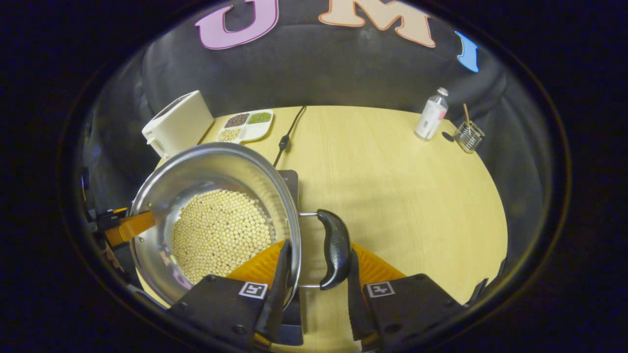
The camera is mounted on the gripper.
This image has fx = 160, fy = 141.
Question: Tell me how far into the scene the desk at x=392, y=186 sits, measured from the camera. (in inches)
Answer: 11.5

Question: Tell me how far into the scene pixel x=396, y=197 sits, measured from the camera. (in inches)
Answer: 10.9

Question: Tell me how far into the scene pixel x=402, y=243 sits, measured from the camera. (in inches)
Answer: 8.8

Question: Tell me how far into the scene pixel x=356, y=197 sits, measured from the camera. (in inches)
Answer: 11.0

